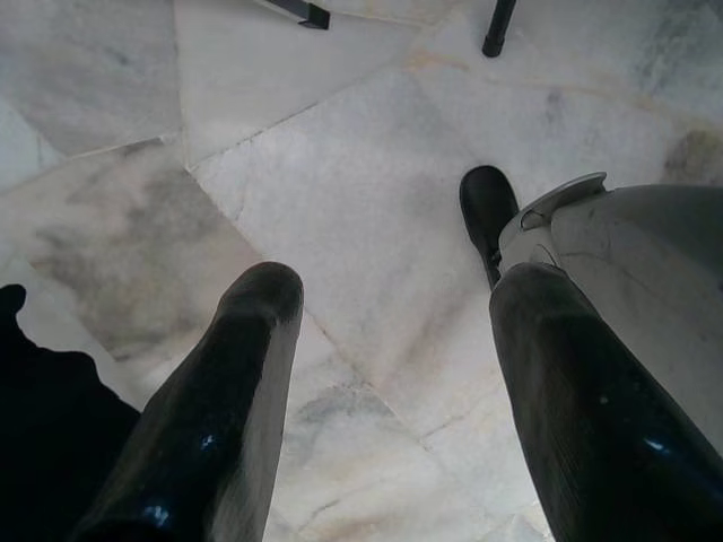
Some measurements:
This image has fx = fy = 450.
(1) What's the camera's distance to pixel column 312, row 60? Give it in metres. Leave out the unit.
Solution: 0.568
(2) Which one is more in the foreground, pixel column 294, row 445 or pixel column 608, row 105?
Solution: pixel column 608, row 105
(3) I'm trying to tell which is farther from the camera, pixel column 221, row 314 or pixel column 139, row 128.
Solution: pixel column 139, row 128
